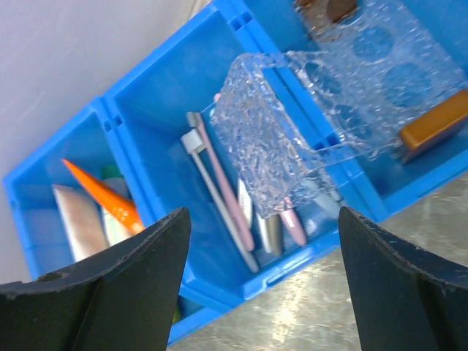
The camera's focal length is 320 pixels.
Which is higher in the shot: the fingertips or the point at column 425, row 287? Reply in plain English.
The fingertips are higher in the shot.
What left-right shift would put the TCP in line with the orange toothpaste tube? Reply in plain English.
My estimate is 15.6cm to the left.
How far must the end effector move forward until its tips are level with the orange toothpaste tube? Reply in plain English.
About 10.9cm along the axis.
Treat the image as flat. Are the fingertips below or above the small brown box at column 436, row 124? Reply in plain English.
In the image, the fingertips are below the small brown box at column 436, row 124.
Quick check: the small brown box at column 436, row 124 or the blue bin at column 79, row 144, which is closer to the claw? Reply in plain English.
the small brown box
